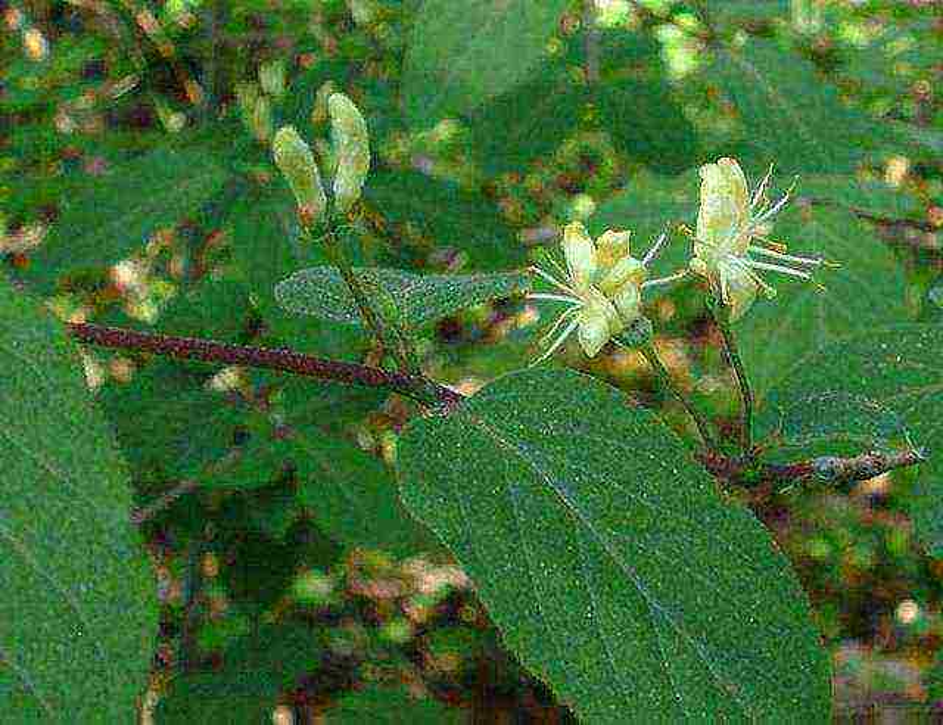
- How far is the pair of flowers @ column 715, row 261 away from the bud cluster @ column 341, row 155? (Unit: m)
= 0.037
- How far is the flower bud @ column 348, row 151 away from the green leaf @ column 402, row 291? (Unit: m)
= 0.015
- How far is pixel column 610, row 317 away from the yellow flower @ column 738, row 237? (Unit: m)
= 0.016
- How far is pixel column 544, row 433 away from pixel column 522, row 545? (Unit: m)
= 0.012
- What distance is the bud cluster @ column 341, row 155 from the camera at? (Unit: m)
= 0.169
